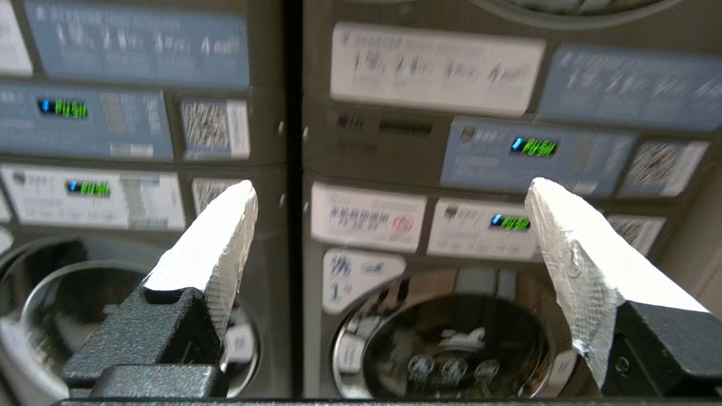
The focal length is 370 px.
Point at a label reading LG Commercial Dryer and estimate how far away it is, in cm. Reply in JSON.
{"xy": [399, 66], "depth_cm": 51.2}
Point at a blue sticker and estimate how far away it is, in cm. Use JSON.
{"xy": [131, 44], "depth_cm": 50.8}
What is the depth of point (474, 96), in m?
0.524
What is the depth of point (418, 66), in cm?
51.0
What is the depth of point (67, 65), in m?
0.514
